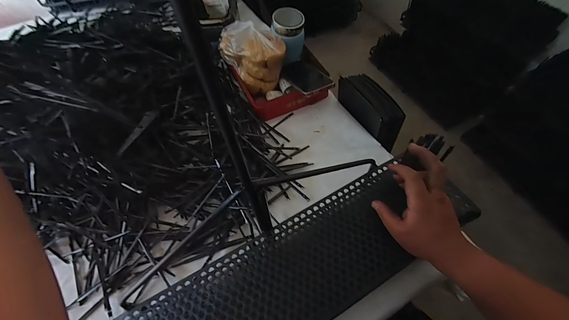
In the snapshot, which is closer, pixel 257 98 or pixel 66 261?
pixel 66 261

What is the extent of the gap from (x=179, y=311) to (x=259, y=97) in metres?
0.463

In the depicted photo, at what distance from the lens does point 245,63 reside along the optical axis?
1.963 ft

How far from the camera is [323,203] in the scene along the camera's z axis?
406mm

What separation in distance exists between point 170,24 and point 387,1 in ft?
3.841

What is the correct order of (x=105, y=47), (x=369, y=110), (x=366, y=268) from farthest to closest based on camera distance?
1. (x=105, y=47)
2. (x=369, y=110)
3. (x=366, y=268)

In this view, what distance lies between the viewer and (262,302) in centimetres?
33.6

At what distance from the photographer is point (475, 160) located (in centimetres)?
103.7

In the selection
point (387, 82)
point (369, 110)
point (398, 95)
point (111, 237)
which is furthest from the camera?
point (387, 82)

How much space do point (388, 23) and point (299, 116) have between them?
3.927ft

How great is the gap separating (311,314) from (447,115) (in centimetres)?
117.0

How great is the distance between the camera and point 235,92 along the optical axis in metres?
0.637

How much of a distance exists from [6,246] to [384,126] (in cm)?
54.4

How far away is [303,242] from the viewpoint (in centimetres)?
37.4

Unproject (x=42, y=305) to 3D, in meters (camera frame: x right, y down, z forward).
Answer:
(-0.188, 0.114, 0.199)

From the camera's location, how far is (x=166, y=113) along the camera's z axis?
0.524 meters

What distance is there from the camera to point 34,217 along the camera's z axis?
44.7 cm

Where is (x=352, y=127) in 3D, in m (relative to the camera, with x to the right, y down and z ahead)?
(0.155, -0.073, 0.580)

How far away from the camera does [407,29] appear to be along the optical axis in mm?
1323

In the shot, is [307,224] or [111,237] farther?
[111,237]

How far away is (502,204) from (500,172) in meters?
0.133

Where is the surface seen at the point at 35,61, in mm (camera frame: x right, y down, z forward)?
(-289, -114, 296)
